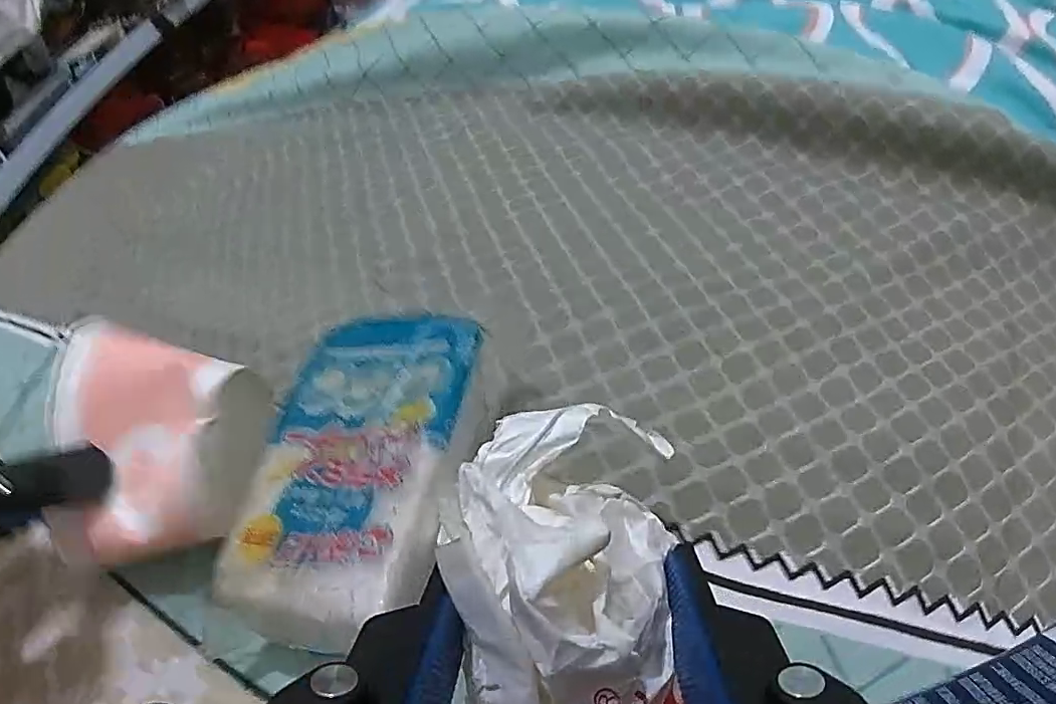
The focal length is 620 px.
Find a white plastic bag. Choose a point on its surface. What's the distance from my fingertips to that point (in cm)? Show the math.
Where the fingertips would meet: at (570, 592), depth ≈ 12.9 cm
White plastic bag: at (552, 570), depth ≈ 10.2 cm
Forward = object depth − fingertip depth = 10.2 − 12.9 = -2.7 cm
Right of the fingertips ≈ -0.3 cm
Down from the fingertips ≈ -1.1 cm
Distance = √(forward² + right² + down²) = √((-2.7)² + (-0.3)² + (-1.1)²) = 2.9 cm
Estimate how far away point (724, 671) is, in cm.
7.9
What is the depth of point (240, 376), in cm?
18.2
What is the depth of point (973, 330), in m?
0.183
